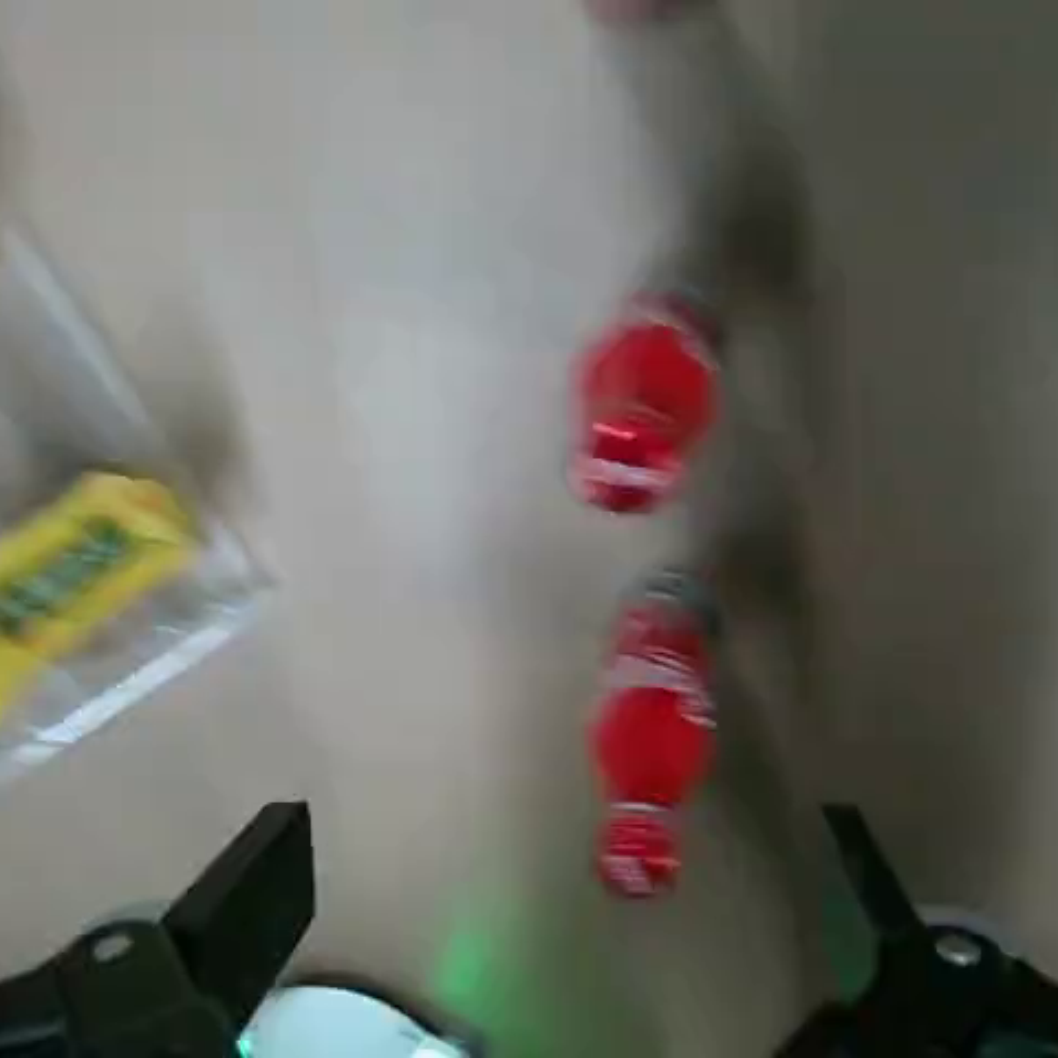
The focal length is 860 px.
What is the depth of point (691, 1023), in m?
0.612
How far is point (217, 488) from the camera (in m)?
0.466
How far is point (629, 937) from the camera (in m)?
0.582
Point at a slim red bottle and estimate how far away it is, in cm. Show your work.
Position in the image: (651, 732)
Edge pixels: (594, 726), (712, 741)
Span in the image = sqrt((712 - 594)^2 + (741 - 726)^2) = 119 px
True span ≈ 5.1 cm
Distance = focal length * true span / span in the image = 860 * 5.1 / 119 = 36.9 cm
